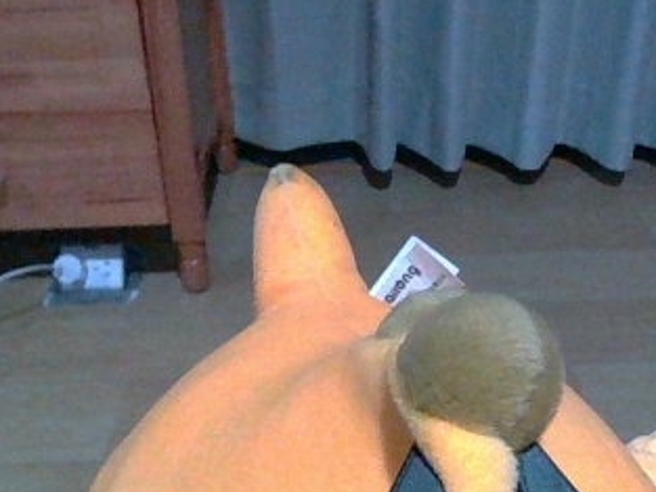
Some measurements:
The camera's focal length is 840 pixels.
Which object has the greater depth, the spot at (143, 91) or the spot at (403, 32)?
My answer is the spot at (403, 32).
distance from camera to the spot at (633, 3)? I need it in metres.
Depth: 1.25 m.
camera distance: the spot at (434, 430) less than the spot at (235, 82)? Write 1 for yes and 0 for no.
1
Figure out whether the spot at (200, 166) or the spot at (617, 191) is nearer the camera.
The spot at (200, 166), it seems.
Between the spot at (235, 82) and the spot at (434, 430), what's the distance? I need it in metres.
About 1.30 m.
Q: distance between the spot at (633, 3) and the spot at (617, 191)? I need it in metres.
Looks like 0.29 m.
